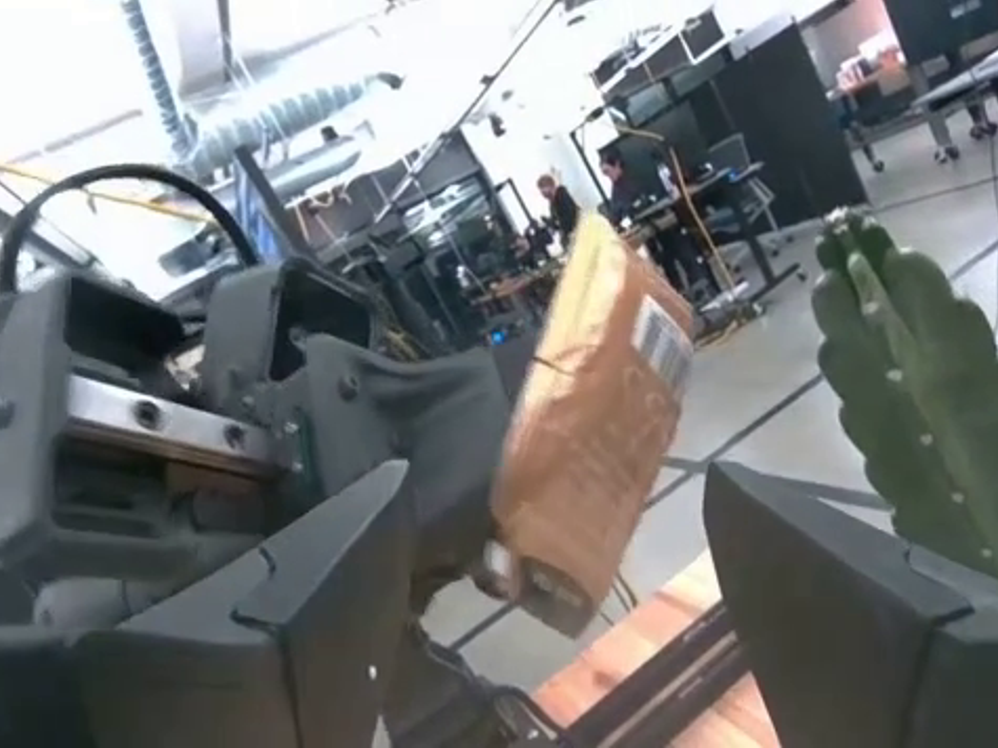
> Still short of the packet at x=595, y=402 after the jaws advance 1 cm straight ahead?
yep
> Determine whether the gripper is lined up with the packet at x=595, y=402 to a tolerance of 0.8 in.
yep
